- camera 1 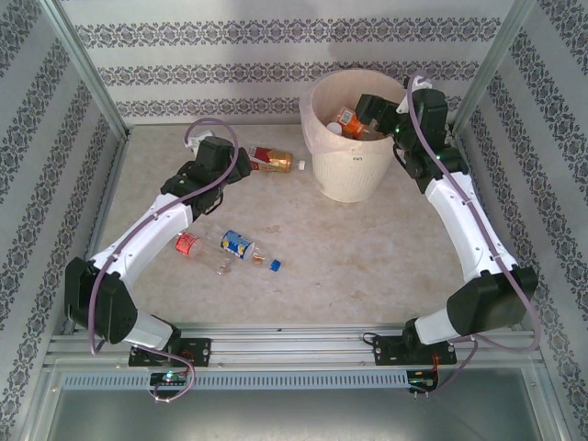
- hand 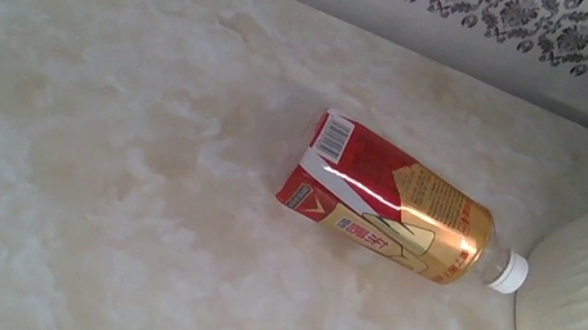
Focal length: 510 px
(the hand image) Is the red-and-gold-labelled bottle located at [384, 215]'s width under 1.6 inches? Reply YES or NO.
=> NO.
